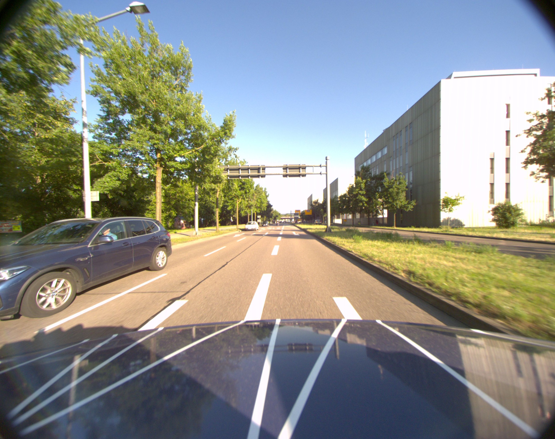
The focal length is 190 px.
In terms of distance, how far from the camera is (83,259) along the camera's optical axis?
13.1ft

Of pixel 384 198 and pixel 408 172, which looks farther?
pixel 408 172

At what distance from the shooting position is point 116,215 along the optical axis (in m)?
20.6

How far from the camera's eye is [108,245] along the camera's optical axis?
4418 millimetres

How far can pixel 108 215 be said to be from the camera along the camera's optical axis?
58.2 feet

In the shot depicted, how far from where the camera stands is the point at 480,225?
30.7m

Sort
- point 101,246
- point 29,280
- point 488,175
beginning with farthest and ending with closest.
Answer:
point 488,175
point 101,246
point 29,280

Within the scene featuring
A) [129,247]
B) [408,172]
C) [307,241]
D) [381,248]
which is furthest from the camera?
[408,172]

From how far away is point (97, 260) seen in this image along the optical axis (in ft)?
14.0

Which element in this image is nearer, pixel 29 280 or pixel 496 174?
pixel 29 280

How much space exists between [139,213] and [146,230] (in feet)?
64.4

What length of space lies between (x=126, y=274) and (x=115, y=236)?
3.78 ft

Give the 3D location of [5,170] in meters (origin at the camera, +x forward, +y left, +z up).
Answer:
(9.67, 13.53, 2.51)

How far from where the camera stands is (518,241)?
46.4 ft

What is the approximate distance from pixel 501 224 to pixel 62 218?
156 feet

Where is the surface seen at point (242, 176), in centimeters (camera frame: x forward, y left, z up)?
(1830, 342, 423)

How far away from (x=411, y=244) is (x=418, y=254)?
2.54 metres

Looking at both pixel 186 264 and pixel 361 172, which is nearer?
pixel 186 264

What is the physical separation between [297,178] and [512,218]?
29.5m

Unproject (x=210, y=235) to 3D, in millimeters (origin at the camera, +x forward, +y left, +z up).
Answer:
(20725, 7246, -1418)

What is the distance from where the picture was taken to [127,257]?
511 centimetres

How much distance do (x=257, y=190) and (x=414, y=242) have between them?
1381 inches

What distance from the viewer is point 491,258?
6.59 m
